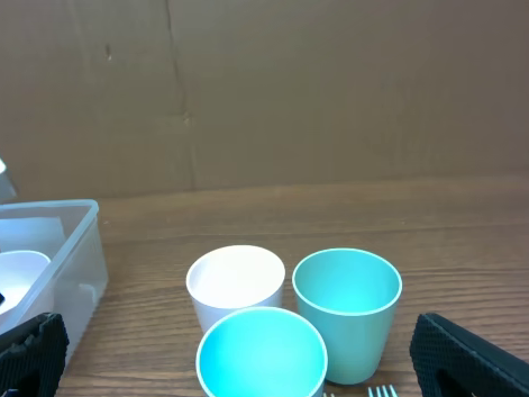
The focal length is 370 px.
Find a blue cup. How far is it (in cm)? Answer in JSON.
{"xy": [263, 350], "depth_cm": 25.2}
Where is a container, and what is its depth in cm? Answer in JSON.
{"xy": [51, 226], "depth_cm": 40.3}
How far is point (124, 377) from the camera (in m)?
0.306
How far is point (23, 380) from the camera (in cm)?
7.9
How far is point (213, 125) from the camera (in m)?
0.589
